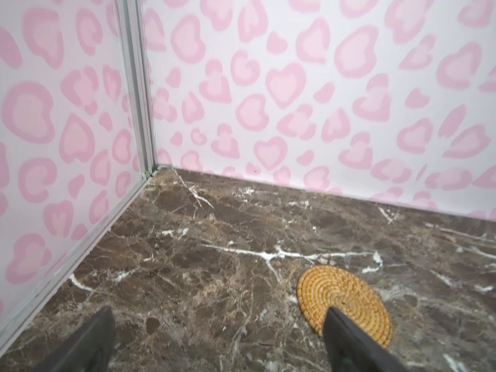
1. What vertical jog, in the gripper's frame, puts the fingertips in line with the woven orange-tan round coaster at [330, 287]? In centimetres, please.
Down: 14.4 centimetres
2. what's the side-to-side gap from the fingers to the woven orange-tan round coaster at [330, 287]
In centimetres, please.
Right: 15.2 centimetres
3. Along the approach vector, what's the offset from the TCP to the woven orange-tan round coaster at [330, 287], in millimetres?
143 millimetres
